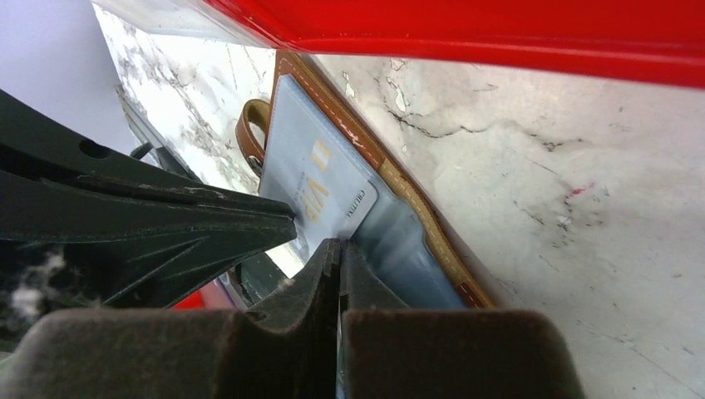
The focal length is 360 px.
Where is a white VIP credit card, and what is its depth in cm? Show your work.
Location: (317, 178)
Endpoints: (272, 115), (350, 236)
Size in the image = sqrt((350 - 272)^2 + (236 - 115)^2) = 144 px
Actual size ≈ 5.9 cm
Distance from the camera = focal length * actual size / size in the image = 360 * 5.9 / 144 = 14.8 cm
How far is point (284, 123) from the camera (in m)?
0.142
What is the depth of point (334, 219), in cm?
14.3
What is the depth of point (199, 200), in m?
0.141
